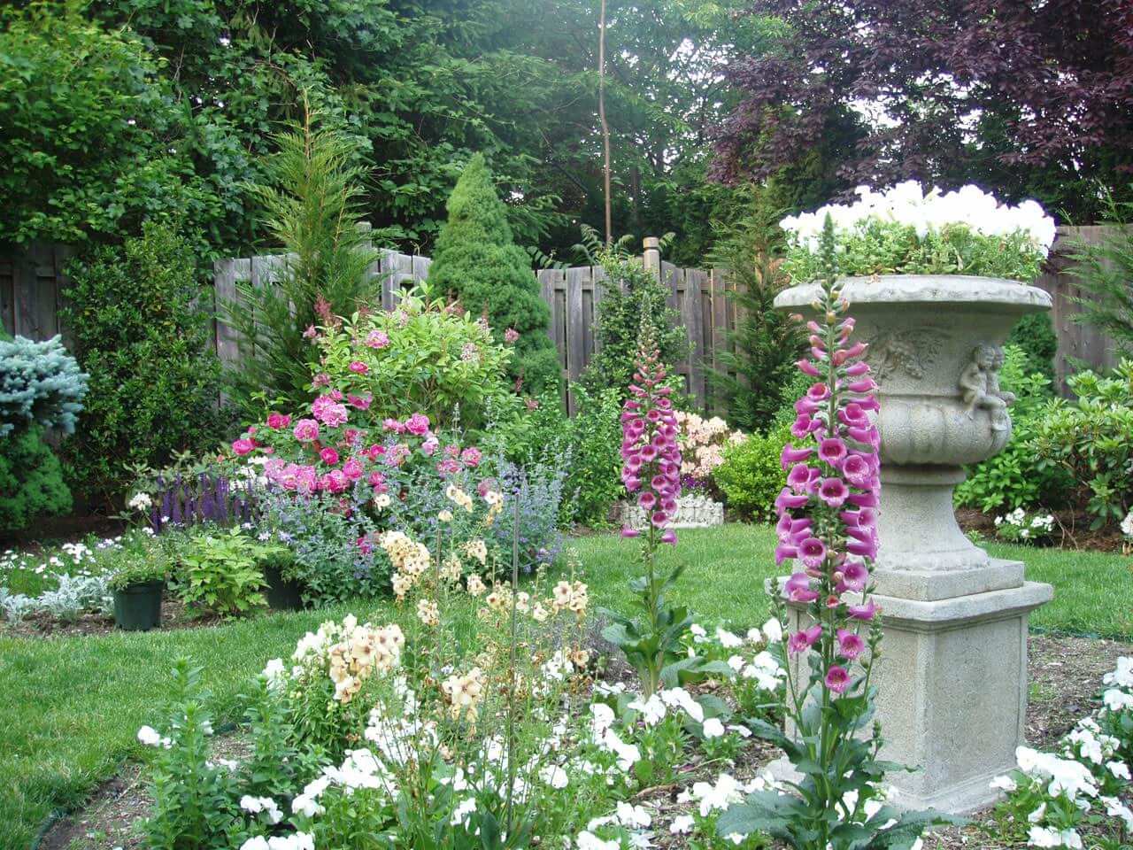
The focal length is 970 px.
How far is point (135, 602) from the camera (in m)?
4.879
